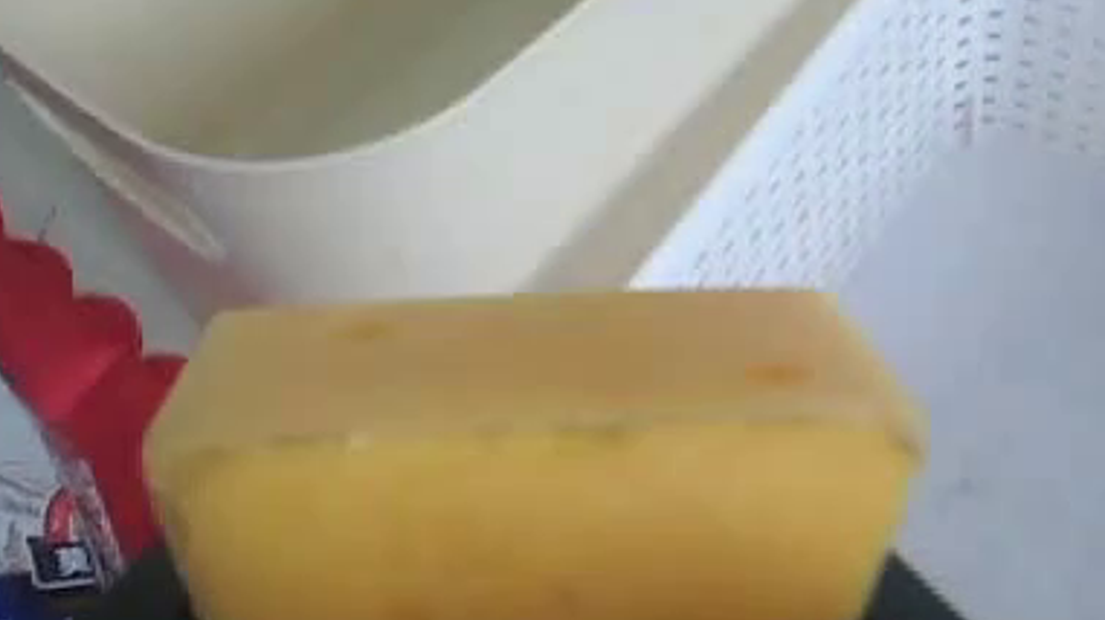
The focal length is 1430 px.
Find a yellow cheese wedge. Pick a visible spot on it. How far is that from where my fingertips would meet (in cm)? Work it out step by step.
Where the fingertips would meet: pixel (526, 590), depth ≈ 12.0 cm
Yellow cheese wedge: pixel (529, 563), depth ≈ 8.4 cm
Forward = object depth − fingertip depth = 8.4 − 12.0 = -3.6 cm
Right of the fingertips ≈ 0.0 cm
Down from the fingertips ≈ -1.2 cm
Straight-line distance = √(forward² + right² + down²) = √((-3.6)² + 0.0² + (-1.2)²) = 3.8 cm
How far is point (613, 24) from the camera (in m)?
0.30
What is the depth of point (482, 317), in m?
0.09
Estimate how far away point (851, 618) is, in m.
0.09
